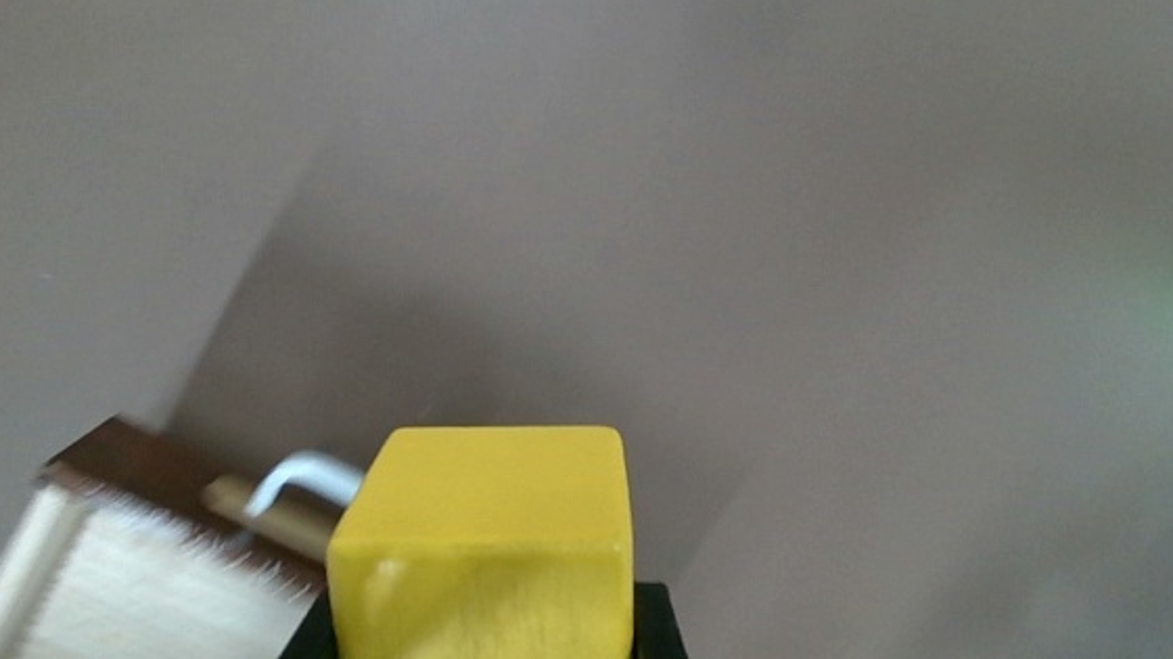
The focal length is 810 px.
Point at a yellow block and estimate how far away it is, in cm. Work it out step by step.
Location: (484, 544)
Edges: (333, 609), (632, 609)
Size in pixels = 632 - 333 = 299 px
Physical size ≈ 4.9 cm
Depth = focal length · physical size / size in pixels = 810 · 4.9 / 299 = 13.3 cm
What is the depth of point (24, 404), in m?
0.486
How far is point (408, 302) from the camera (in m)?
0.497
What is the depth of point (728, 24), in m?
0.477
